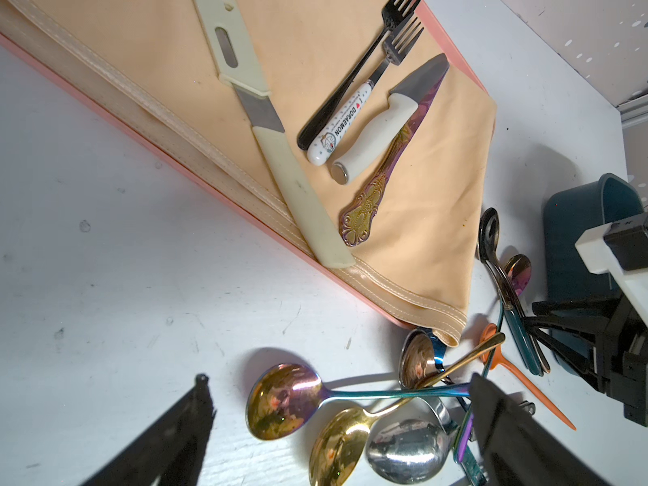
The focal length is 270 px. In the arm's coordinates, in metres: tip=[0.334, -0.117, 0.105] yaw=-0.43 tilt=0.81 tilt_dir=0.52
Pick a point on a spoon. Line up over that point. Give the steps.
Spoon: at (339, 446)
Spot straight below the gripper: (265, 344)
Error right in the picture ≈ 0.045 m
Error up in the picture ≈ -0.061 m
Picture right, in the arm's axes = (cos(yaw), sin(yaw)) = (cos(-0.43), sin(-0.43)) = (0.909, -0.417)
Picture up, in the arm's axes = (-sin(yaw), cos(yaw)) = (0.417, 0.909)
Move = error right · picture right + error up · picture up = 0.045 · (0.909, -0.417) + (-0.061) · (0.417, 0.909) = (0.015, -0.074) m
Goal = tip + move = (0.334, -0.117) + (0.015, -0.074) = (0.349, -0.191) m
Length of the move = √(0.015² + (-0.074)²) = 0.076 m
Lined up before moving (within 0.02 m)? 0.076 ≥ 0.02, so no
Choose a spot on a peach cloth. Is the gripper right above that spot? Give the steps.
Peach cloth: at (139, 41)
Spot straight below the gripper: (265, 344)
Error right in the picture ≈ -0.080 m
Error up in the picture ≈ 0.160 m
Picture right, in the arm's axes = (cos(yaw), sin(yaw)) = (cos(-0.43), sin(-0.43)) = (0.909, -0.417)
Picture up, in the arm's axes = (-sin(yaw), cos(yaw)) = (0.417, 0.909)
Move = error right · picture right + error up · picture up = -0.080 · (0.909, -0.417) + 0.160 · (0.417, 0.909) = (-0.006, 0.179) m
Goal = tip + move = (0.334, -0.117) + (-0.006, 0.179) = (0.328, 0.062) m
Length of the move = √((-0.006)² + 0.179²) = 0.179 m
Lined up (within 0.02 m)? 0.179 ≥ 0.02, so no
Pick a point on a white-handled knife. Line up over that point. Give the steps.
White-handled knife: at (226, 31)
Spot straight below the gripper: (265, 344)
Error right in the picture ≈ -0.036 m
Error up in the picture ≈ 0.182 m
Picture right, in the arm's axes = (cos(yaw), sin(yaw)) = (cos(-0.43), sin(-0.43)) = (0.909, -0.417)
Picture up, in the arm's axes = (-sin(yaw), cos(yaw)) = (0.417, 0.909)
Move = error right · picture right + error up · picture up = -0.036 · (0.909, -0.417) + 0.182 · (0.417, 0.909) = (0.043, 0.180) m
Goal = tip + move = (0.334, -0.117) + (0.043, 0.180) = (0.377, 0.063) m
Length of the move = √(0.043² + 0.180²) = 0.185 m
Lined up before moving (within 0.02 m)? 0.185 ≥ 0.02, so no
